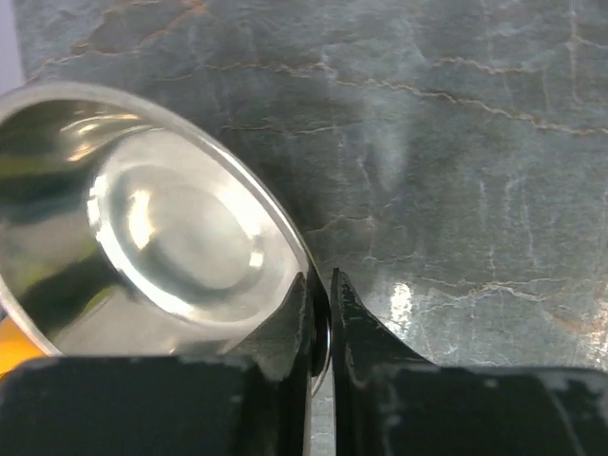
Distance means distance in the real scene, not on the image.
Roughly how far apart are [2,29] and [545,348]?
0.274m

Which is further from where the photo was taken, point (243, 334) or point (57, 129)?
point (243, 334)

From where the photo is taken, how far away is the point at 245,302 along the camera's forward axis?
0.587 ft

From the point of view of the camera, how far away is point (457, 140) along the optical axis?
13.0cm

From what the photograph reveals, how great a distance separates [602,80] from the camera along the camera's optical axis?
10.9cm

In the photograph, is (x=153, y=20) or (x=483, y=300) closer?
(x=483, y=300)

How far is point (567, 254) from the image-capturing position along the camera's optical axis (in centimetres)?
12.6

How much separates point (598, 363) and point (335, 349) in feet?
0.354

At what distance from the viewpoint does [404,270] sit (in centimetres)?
15.2

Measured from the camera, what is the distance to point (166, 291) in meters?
0.188

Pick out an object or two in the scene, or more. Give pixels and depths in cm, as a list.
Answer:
- shiny round steel bowl [139, 229]: 18.1 cm

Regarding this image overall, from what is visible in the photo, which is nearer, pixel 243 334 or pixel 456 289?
pixel 456 289

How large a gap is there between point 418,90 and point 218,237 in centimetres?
9.5

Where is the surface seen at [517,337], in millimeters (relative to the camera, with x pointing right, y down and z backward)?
(76, 39, -141)

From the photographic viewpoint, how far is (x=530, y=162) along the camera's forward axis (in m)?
0.123

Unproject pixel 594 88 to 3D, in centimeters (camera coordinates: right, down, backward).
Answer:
(8.2, -4.0, -11.0)

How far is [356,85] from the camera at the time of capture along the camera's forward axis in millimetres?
139

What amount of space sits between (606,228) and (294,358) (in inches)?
4.23
